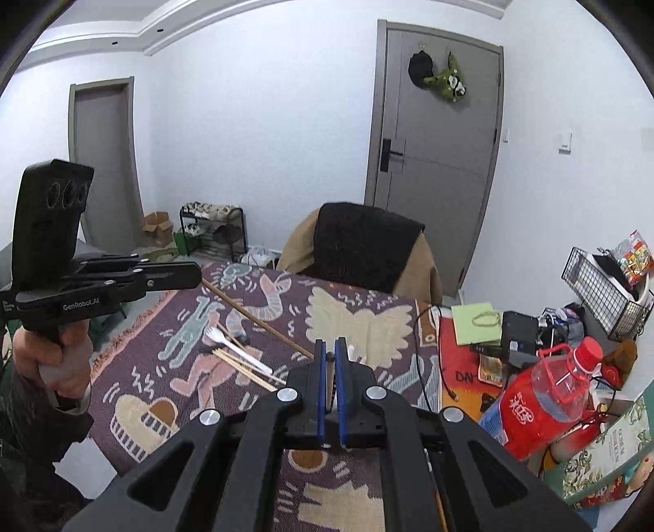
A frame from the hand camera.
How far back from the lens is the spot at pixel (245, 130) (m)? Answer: about 1.63 meters
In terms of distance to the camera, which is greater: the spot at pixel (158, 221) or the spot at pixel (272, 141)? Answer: the spot at pixel (158, 221)
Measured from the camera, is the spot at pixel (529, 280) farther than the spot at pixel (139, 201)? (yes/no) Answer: no
